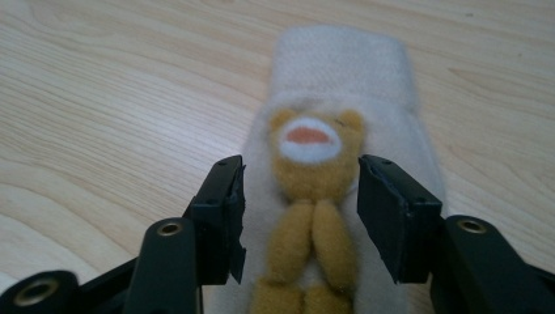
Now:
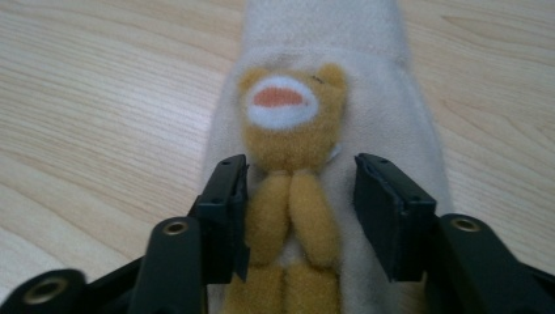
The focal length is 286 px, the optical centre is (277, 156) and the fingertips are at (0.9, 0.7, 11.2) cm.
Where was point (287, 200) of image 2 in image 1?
[310, 226]
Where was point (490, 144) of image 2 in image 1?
[492, 188]
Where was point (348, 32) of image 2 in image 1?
[364, 81]
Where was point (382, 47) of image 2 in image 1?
[394, 95]
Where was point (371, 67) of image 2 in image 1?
[384, 112]
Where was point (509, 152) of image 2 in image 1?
[510, 197]
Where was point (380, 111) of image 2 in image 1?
[392, 151]
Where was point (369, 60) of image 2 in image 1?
[383, 107]
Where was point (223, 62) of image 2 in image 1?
[252, 101]
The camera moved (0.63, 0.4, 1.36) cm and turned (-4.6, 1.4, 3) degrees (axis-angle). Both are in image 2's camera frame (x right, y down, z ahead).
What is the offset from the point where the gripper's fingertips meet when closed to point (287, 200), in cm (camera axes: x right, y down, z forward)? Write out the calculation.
Match in image 1: (310, 226)
Lens distortion: small
Corrected for the turn = (310, 226) rotated by (4.6, -1.4, -3) degrees = (305, 200)
Disparity in x = 305 - 287 = 18 px
Pixels from centre = 305 - 277 = 28 px
Depth = (focal length * move right - pixels from centre * move ahead) / disparity = (286 * 0.63 - 28 * 1.36) / 18 = (180.18 - 38.08) / 18 = 142.1 / 18 = 7.9 cm
Right of the camera = (x - centre x) * depth / focal length = (287 - 277) * 7.9 / 286 = 0.3 cm
Down from the camera = (y - centre y) * depth / focal length = (200 - 156) * 7.9 / 286 = 1.2 cm
Offset = (right, down, depth) - fingertips = (0.3, 1.2, 7.9) - (0.9, 0.7, 11.2) = (-0.6, 0.5, -3.3) cm
Is that point where the fingertips would close? maybe
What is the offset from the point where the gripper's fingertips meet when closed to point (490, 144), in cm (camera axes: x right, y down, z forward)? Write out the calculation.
Match in image 1: (492, 188)
Lens distortion: small
Corrected for the turn = (492, 188) rotated by (4.6, -1.4, -3) degrees = (481, 154)
Disparity in y = 154 - 144 = 10 px
Pixels from centre = 154 - 156 = -2 px
Depth = (focal length * move down - pixels from centre * move ahead) / disparity = (286 * 0.4 - (-2) * 1.36) / 10 = (114.4 - (-2.72)) / 10 = 117.12 / 10 = 11.7 cm
Right of the camera = (x - centre x) * depth / focal length = (490 - 277) * 11.7 / 286 = 8.7 cm
Down from the camera = (y - centre y) * depth / focal length = (144 - 156) * 11.7 / 286 = -0.5 cm
Offset = (right, down, depth) - fingertips = (8.7, -0.5, 11.7) - (0.9, 0.7, 11.2) = (7.8, -1.2, 0.5) cm
Is that point where the fingertips would close? no
